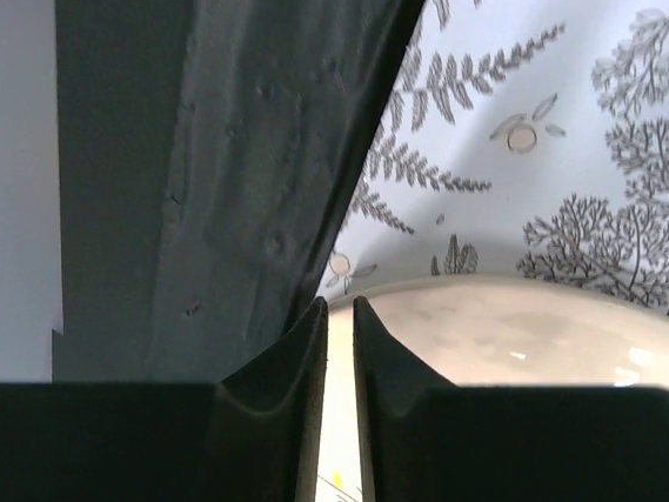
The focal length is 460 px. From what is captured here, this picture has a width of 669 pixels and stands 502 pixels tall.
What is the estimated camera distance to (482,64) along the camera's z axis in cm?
11.9

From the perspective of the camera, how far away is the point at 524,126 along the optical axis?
0.122m

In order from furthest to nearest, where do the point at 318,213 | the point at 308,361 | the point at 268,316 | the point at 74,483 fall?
the point at 268,316 → the point at 318,213 → the point at 308,361 → the point at 74,483

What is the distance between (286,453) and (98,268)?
19.1cm

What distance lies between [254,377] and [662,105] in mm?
112

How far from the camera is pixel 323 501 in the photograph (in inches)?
8.54

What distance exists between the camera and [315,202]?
15.8 cm

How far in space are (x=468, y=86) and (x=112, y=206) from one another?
0.499 ft

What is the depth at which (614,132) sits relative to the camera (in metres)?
0.114

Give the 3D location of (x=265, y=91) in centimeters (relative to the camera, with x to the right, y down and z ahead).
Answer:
(-2.2, -5.1, 14.7)

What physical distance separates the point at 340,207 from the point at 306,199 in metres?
0.012

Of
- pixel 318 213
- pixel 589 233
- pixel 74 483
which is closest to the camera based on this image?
pixel 74 483

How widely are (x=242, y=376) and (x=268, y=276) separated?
0.098 metres

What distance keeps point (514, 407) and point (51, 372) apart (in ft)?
1.038

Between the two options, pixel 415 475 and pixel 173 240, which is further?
pixel 173 240

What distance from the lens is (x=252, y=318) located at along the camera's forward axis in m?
0.194

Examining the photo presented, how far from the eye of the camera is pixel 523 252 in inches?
5.39

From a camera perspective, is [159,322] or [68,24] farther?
[159,322]

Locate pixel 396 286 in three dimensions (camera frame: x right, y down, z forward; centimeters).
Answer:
(2.1, 1.2, 15.3)

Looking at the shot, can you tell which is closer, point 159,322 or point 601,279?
point 601,279

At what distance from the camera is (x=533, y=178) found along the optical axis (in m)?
0.127

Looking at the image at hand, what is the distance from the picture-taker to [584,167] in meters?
0.120

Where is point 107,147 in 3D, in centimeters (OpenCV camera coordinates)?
(-9.0, -4.1, 18.3)
